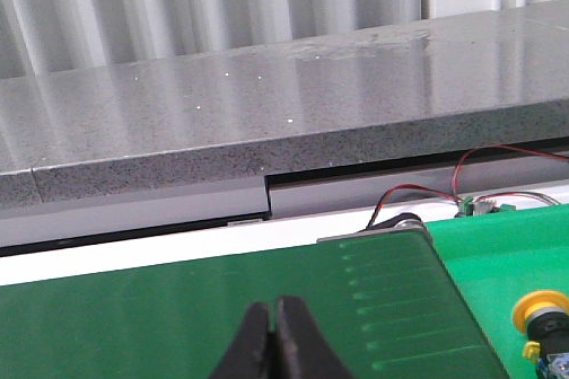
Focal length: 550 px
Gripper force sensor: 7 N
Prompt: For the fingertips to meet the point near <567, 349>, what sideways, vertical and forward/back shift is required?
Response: 16.8 centimetres to the right, 13.0 centimetres down and 17.7 centimetres forward.

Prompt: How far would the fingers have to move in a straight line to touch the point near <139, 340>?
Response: My estimate: 23.0 centimetres.

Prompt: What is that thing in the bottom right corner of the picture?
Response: It's a small black part with a yellow-orange round cap, though I can't tell exactly what it's for.

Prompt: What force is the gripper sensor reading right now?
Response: The gripper force sensor reads 7 N.

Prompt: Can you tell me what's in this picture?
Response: A dark green panel sits in front of a speckled grey stone slab, with red wires, a brighter green surface and a small part with a yellow-orange cap on the right, and a blurry dark shape at the bottom edge.

